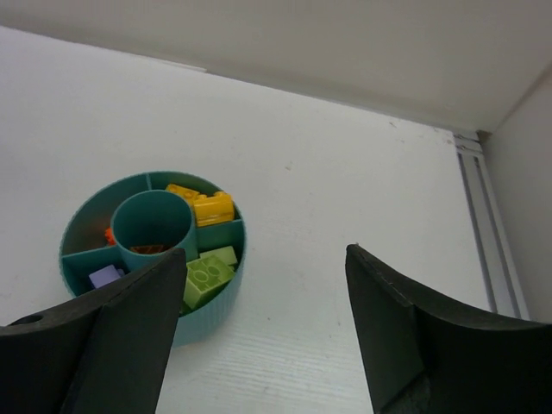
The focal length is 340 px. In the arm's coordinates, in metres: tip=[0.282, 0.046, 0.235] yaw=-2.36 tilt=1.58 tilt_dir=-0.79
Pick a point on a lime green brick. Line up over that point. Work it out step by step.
Lime green brick: at (210, 273)
Spot straight below the gripper: (244, 380)
Offset right in the picture ≈ -0.035 m
Offset up in the picture ≈ 0.061 m
Picture right, in the arm's axes = (cos(yaw), sin(yaw)) = (cos(-2.36), sin(-2.36)) = (-0.710, -0.704)
Picture up, in the arm's axes = (-sin(yaw), cos(yaw)) = (0.704, -0.710)
Move = offset right × picture right + offset up × picture up = -0.035 × (-0.710, -0.704) + 0.061 × (0.704, -0.710) = (0.068, -0.019) m
Target = tip + move = (0.282, 0.046) + (0.068, -0.019) = (0.350, 0.027) m
Distance to move = √(0.068² + (-0.019)²) = 0.071 m
Lined up to begin with (within 0.02 m)? 0.071 ≥ 0.02, so no
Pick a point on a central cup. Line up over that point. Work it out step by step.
Central cup: at (153, 220)
Spot straight below the gripper: (244, 380)
Offset right in the picture ≈ -0.089 m
Offset up in the picture ≈ 0.106 m
Picture right, in the arm's axes = (cos(yaw), sin(yaw)) = (cos(-2.36), sin(-2.36)) = (-0.710, -0.704)
Picture up, in the arm's axes = (-sin(yaw), cos(yaw)) = (0.704, -0.710)
Move = offset right × picture right + offset up × picture up = -0.089 × (-0.710, -0.704) + 0.106 × (0.704, -0.710) = (0.138, -0.013) m
Target = tip + move = (0.282, 0.046) + (0.138, -0.013) = (0.420, 0.033) m
Distance to move = √(0.138² + (-0.013)²) = 0.139 m
Lined up to begin with (within 0.02 m)? 0.139 ≥ 0.02, so no
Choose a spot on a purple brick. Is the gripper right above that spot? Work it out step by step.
Purple brick: at (106, 275)
Spot straight below the gripper: (244, 380)
Offset right in the picture ≈ -0.116 m
Offset up in the picture ≈ 0.053 m
Picture right, in the arm's axes = (cos(yaw), sin(yaw)) = (cos(-2.36), sin(-2.36)) = (-0.710, -0.704)
Picture up, in the arm's axes = (-sin(yaw), cos(yaw)) = (0.704, -0.710)
Move = offset right × picture right + offset up × picture up = -0.116 × (-0.710, -0.704) + 0.053 × (0.704, -0.710) = (0.120, 0.044) m
Target = tip + move = (0.282, 0.046) + (0.120, 0.044) = (0.402, 0.090) m
Distance to move = √(0.120² + 0.044²) = 0.128 m
Lined up (within 0.02 m)? 0.128 ≥ 0.02, so no
